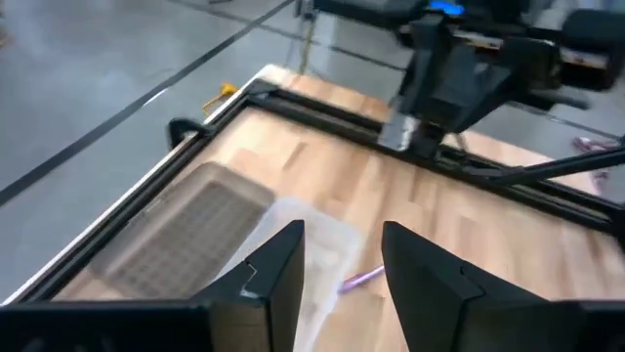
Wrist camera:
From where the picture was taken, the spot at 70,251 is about 15.0 in away.
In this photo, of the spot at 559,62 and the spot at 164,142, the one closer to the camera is the spot at 559,62.
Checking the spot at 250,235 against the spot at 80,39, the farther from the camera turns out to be the spot at 80,39.
